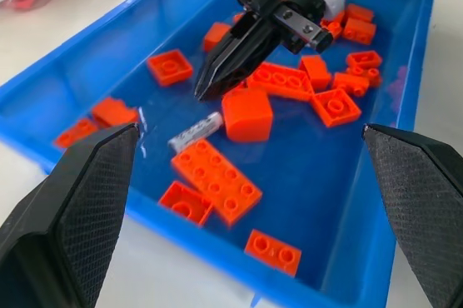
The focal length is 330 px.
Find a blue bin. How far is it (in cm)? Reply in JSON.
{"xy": [320, 206], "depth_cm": 21.7}
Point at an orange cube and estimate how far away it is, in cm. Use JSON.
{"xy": [248, 112], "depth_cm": 23.7}
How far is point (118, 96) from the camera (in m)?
0.268
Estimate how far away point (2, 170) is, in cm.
22.6
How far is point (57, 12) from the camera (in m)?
0.358
